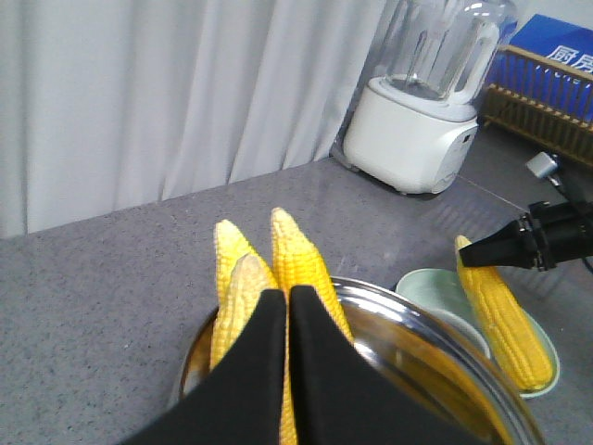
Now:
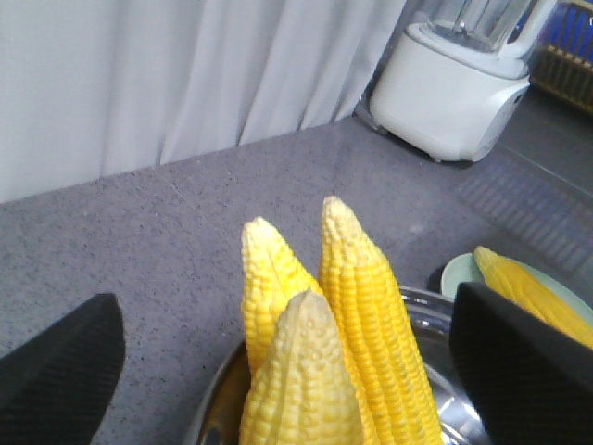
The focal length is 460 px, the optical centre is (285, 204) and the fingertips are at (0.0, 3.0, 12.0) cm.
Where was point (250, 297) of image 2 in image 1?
[220, 271]
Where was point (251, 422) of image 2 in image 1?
[216, 333]
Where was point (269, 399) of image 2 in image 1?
[226, 317]
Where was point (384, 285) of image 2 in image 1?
[314, 266]
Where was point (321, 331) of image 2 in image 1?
[255, 275]
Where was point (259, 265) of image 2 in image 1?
[225, 249]
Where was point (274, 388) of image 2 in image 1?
[228, 310]
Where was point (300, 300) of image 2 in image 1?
[242, 259]
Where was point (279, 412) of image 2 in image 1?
[231, 323]
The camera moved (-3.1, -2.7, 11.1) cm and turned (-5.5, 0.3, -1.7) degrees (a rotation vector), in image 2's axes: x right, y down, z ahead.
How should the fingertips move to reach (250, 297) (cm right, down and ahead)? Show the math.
Match in image 1: (220, 271)
Lens distortion: small
With the camera's turn undone = (220, 271) rotated by (5.5, -0.3, 1.7) degrees = (217, 224)
Parallax in y = 224 - 297 = -73 px
Pixels from centre = 224 - 204 = 20 px
Depth = (focal length * move down - pixels from centre * move ahead) / parallax = (460 * (-2.7) - 20 * 11.1) / (-73) = (-1242 - 222) / (-73) = -1464 / (-73) = 20.1 cm
Right of the camera = (x - centre x) * depth / focal length = (250 - 285) * 20.1 / 460 = -1.5 cm
Down from the camera = (y - centre y) * depth / focal length = (297 - 204) * 20.1 / 460 = 4.1 cm
From the fingertips = (right, down, depth) - fingertips = (-1.5, 4.1, 20.1) - (0.0, 3.0, 12.0) = (-1.5, 1.1, 8.1) cm
If I closed now, would that point be between the fingertips? no
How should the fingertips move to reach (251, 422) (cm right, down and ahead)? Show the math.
Match in image 1: (216, 333)
Lens distortion: small
With the camera's turn undone = (216, 333) rotated by (5.5, -0.3, 1.7) degrees = (212, 284)
Parallax in y = 284 - 422 = -138 px
Pixels from centre = 284 - 204 = 80 px
Depth = (focal length * move down - pixels from centre * move ahead) / parallax = (460 * (-2.7) - 80 * 11.1) / (-138) = (-1242 - 888) / (-138) = -2130 / (-138) = 15.4 cm
Right of the camera = (x - centre x) * depth / focal length = (251 - 285) * 15.4 / 460 = -1.1 cm
Down from the camera = (y - centre y) * depth / focal length = (422 - 204) * 15.4 / 460 = 7.3 cm
From the fingertips = (right, down, depth) - fingertips = (-1.1, 7.3, 15.4) - (0.0, 3.0, 12.0) = (-1.1, 4.3, 3.4) cm
If I closed now, would that point be between the fingertips? no
